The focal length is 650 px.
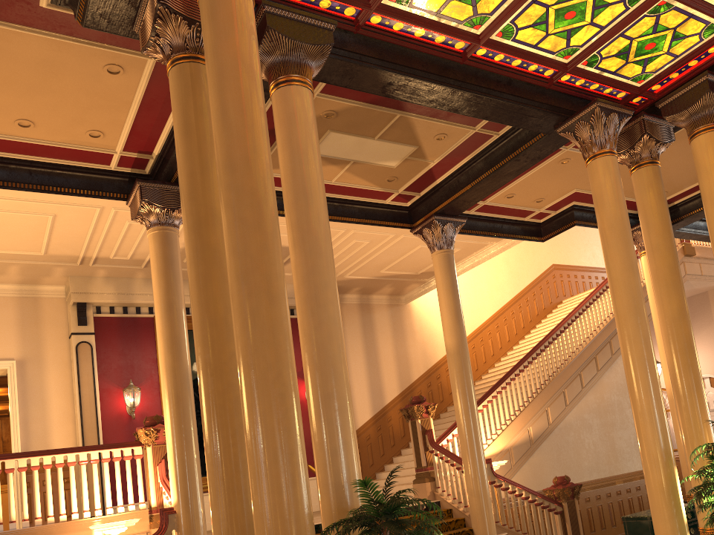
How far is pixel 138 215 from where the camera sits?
818 cm

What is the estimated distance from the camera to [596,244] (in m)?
20.4

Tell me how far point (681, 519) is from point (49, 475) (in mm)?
7330

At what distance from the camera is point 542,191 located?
10.7 m

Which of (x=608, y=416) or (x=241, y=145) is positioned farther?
(x=608, y=416)

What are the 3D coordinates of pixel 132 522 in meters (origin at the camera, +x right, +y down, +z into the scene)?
(-2.53, 2.89, 7.19)

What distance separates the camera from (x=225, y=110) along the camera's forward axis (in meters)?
4.34

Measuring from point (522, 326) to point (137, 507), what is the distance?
1096 cm

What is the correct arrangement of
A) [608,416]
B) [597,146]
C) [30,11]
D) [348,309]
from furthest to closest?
[348,309] > [608,416] > [597,146] > [30,11]

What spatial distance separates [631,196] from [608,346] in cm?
366

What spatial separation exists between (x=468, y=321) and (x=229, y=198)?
13.3m

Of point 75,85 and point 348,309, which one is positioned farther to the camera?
point 348,309

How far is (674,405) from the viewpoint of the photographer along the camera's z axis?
10866 mm

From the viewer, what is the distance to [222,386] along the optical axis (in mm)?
4496

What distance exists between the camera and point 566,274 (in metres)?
19.3

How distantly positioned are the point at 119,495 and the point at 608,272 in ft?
21.5

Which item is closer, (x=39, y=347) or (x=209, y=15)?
(x=209, y=15)

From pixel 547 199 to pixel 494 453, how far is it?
175 inches

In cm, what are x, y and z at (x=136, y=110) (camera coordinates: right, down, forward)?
(-230, -158, 732)

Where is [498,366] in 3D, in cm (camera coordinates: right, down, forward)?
(367, 250, 1623)

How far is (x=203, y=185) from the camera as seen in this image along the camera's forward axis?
4965mm

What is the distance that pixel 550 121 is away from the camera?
7921 mm

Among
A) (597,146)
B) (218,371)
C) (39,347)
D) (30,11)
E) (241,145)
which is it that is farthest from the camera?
(39,347)
